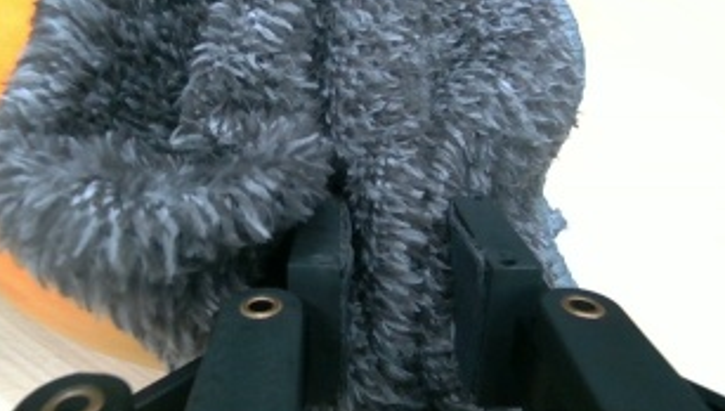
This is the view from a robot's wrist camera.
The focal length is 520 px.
Judge whether point (76,38) lies more than 20 centimetres away from the camera. True or false? Answer: false
how far between point (423,386) and point (395,173)
Round it. Say it as you would aloud. Answer: four centimetres
Which of point (586,24) and point (395,173) is at the greater distance from the camera? Answer: point (586,24)
Give me the depth of point (423,386). Round it. Say it as you would aloud. Answer: nine centimetres
Now find how far point (72,232) is from point (586,327). Round it. Say it as you would aloud. Answer: seven centimetres
